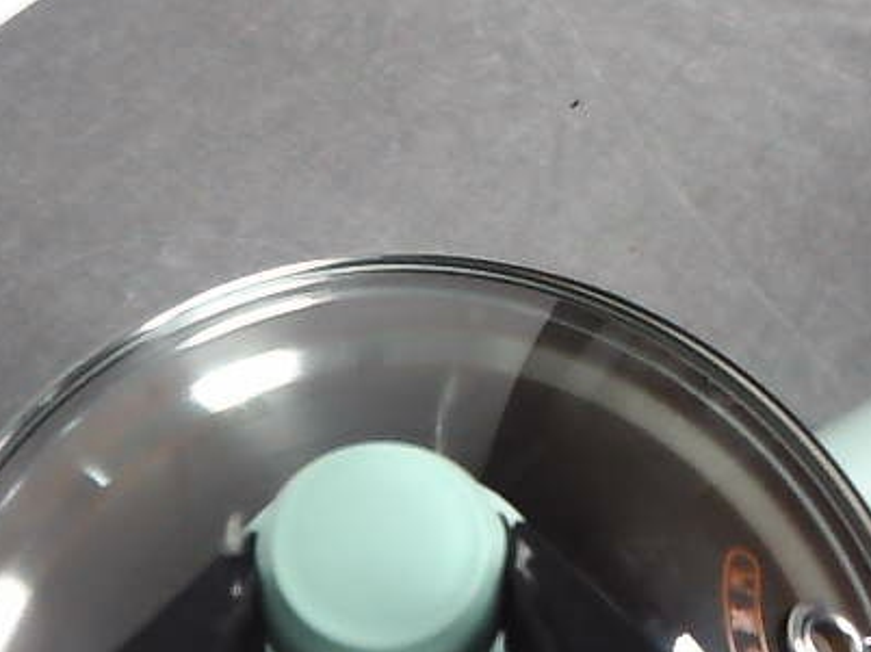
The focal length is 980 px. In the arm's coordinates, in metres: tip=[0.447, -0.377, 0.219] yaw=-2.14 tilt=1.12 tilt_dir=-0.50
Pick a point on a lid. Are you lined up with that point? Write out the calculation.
Lid: pixel (105, 520)
Spot straight below the gripper: (390, 562)
Gap right in the picture ≈ -0.058 m
Gap up in the picture ≈ 0.034 m
Picture right, in the arm's axes = (cos(yaw), sin(yaw)) = (cos(-2.14), sin(-2.14)) = (-0.539, -0.842)
Picture up, in the arm's axes = (-sin(yaw), cos(yaw)) = (0.842, -0.539)
Move = gap right · picture right + gap up · picture up = -0.058 · (-0.539, -0.842) + 0.034 · (0.842, -0.539) = (0.060, 0.031) m
New position = tip + move = (0.447, -0.377) + (0.060, 0.031) = (0.507, -0.346) m
Distance to move = √(0.060² + 0.031²) = 0.068 m
Lined up (within 0.02 m)? 0.068 ≥ 0.02, so no
